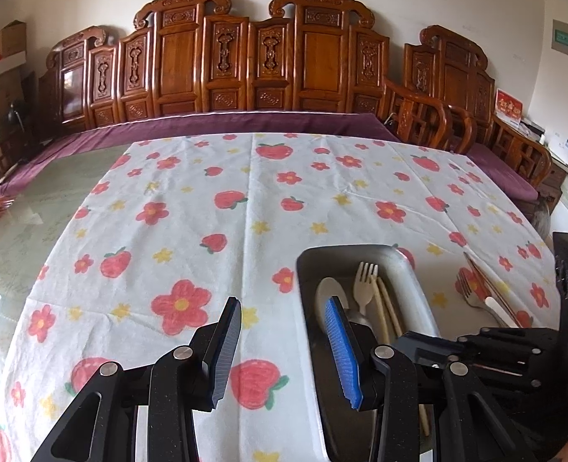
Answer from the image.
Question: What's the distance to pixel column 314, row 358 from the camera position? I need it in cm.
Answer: Approx. 22.0 centimetres.

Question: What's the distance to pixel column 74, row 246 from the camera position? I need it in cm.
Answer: Approx. 30.4 centimetres.

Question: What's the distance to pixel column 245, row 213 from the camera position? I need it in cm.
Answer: Approx. 37.3 centimetres.

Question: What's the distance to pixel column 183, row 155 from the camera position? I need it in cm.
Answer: Approx. 51.3 centimetres.

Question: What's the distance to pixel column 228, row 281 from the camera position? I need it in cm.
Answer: Approx. 28.3 centimetres.

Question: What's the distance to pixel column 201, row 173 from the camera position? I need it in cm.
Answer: Approx. 45.4 centimetres.

